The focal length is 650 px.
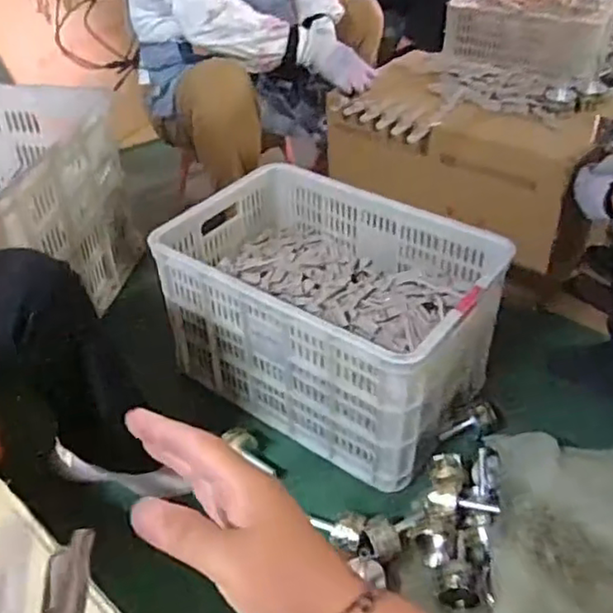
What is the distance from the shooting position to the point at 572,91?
1.347 meters

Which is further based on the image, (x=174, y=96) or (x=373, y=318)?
(x=174, y=96)

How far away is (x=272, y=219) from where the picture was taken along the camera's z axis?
1.322 metres

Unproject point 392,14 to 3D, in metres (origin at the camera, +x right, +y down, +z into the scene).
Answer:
(0.322, -1.101, 2.455)

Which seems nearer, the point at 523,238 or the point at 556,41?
the point at 523,238

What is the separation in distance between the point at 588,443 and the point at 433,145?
71.1cm

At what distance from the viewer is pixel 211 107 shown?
130.7cm

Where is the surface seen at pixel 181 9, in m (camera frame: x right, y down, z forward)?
(-0.250, -0.593, 1.301)

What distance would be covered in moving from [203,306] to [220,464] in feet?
2.571

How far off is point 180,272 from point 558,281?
0.775 meters

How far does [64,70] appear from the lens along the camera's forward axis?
5.729 feet

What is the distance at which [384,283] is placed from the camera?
1191 mm

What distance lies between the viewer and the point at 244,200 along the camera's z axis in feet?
4.168

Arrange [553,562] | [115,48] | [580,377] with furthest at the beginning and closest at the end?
1. [115,48]
2. [580,377]
3. [553,562]

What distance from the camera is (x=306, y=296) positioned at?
3.814 feet

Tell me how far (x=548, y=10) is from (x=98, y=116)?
1.560 meters

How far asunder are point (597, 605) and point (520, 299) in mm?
798

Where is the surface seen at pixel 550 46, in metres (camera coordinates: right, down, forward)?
(0.781, -0.832, 2.084)

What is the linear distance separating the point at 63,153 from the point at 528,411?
110.4 cm

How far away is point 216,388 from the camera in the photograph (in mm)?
1212

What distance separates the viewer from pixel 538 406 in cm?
144.1

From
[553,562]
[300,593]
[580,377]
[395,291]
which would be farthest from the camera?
[580,377]

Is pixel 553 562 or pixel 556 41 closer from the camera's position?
pixel 553 562
